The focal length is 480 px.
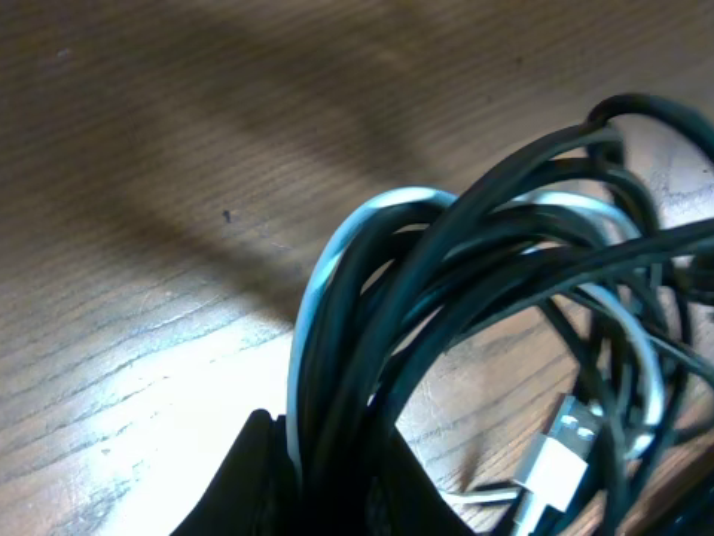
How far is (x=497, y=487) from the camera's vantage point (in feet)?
0.792

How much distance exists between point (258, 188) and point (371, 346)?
0.401 feet

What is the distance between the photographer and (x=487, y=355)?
231mm

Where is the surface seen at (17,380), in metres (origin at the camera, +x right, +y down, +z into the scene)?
(-0.116, 0.038, 0.155)

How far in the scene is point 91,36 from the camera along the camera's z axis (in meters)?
0.153

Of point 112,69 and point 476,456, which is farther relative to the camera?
point 476,456

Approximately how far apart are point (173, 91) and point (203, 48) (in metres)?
0.019

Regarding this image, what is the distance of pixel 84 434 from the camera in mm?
165

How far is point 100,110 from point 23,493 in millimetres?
136

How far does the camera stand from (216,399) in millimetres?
183

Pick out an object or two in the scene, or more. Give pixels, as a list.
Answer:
- cables [436, 283]

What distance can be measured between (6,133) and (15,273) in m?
0.046

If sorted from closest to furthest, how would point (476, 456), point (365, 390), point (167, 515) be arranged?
point (365, 390), point (167, 515), point (476, 456)

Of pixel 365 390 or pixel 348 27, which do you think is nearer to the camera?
pixel 365 390

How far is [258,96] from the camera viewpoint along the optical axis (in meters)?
0.177

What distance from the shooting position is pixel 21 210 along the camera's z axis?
0.494 ft

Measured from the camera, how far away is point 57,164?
0.503ft

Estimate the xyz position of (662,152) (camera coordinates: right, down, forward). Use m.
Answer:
(0.158, -0.060, 0.261)
